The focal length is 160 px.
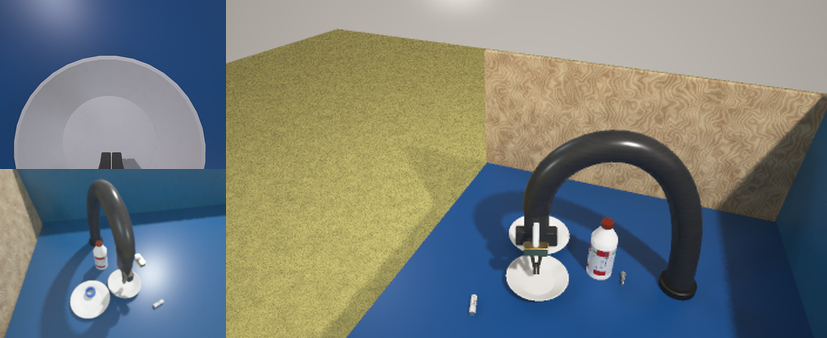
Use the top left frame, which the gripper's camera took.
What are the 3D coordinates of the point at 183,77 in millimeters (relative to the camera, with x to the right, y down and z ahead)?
(66, -7, 147)

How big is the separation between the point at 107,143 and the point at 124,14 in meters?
0.122

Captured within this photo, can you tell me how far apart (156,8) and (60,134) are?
0.487 feet

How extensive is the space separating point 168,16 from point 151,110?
0.293 feet

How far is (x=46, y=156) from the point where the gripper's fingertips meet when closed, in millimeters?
63

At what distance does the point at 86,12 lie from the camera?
15.0 cm

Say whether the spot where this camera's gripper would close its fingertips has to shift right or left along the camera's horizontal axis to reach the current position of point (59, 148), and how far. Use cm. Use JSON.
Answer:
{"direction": "left", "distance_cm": 4.9}

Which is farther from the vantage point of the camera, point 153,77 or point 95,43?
point 95,43

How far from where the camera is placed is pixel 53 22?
151mm

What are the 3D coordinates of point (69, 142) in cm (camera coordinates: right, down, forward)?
(-4.1, 5.5, 14.8)

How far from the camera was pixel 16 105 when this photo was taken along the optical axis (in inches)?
6.06

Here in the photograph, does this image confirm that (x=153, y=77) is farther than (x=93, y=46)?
No

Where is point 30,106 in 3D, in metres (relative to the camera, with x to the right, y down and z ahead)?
(-0.068, 0.018, 0.130)

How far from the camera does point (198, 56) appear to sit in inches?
5.76

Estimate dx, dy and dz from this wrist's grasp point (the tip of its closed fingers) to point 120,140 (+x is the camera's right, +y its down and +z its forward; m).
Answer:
(0.009, -0.006, 0.026)

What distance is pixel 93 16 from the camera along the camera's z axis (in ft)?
0.491

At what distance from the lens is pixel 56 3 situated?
5.94 inches

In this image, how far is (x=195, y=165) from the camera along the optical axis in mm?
127

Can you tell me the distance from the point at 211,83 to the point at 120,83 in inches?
3.37

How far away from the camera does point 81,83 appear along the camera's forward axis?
13.8cm

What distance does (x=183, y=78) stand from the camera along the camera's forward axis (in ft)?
0.482

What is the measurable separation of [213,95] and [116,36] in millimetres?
106
